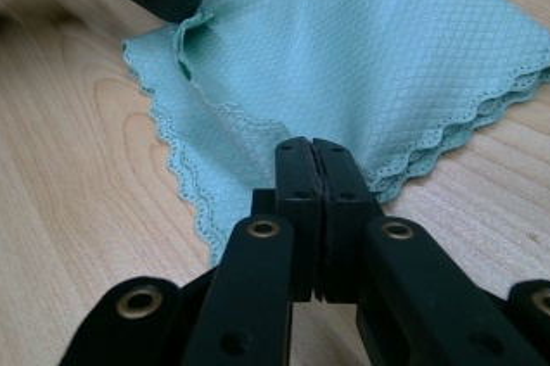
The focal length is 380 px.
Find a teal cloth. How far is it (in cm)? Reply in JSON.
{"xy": [355, 49], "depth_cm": 12.3}
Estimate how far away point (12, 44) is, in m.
0.195
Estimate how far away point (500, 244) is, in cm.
9.8
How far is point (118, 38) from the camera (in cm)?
17.8
